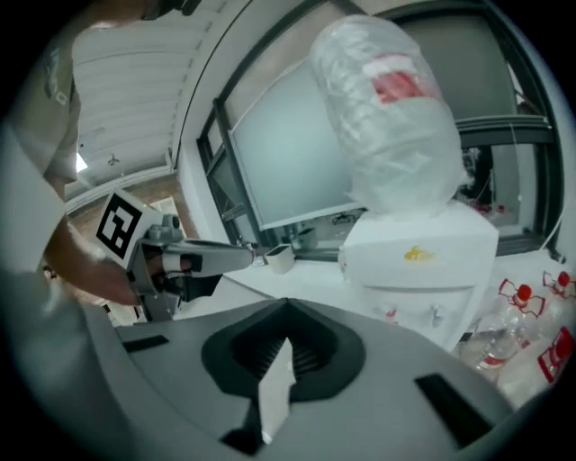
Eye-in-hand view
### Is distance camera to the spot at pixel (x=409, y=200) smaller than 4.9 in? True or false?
false

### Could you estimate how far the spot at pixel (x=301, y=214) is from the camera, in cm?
around 122.7 cm

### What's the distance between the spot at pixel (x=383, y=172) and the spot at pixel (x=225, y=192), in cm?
around 215.2 cm

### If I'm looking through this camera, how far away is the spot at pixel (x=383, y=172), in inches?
around 8.4 in

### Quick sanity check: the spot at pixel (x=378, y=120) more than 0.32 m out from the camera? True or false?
false

